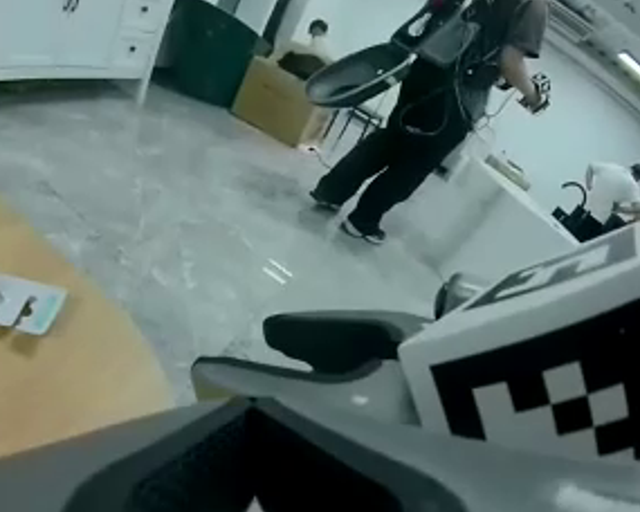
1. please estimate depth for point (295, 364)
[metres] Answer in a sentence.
The range from the camera to point (295, 364) is 0.880 m.
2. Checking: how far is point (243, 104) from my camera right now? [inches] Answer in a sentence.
In this image, the depth of point (243, 104) is roughly 88.4 in.
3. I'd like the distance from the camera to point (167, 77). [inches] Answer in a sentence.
Point (167, 77) lies at roughly 90.8 in from the camera.
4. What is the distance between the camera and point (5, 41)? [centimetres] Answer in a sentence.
Point (5, 41) lies at roughly 78.4 cm from the camera.
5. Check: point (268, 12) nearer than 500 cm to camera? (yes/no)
yes
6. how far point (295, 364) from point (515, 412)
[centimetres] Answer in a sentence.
distance from point (295, 364) to point (515, 412) is roughly 84.9 cm
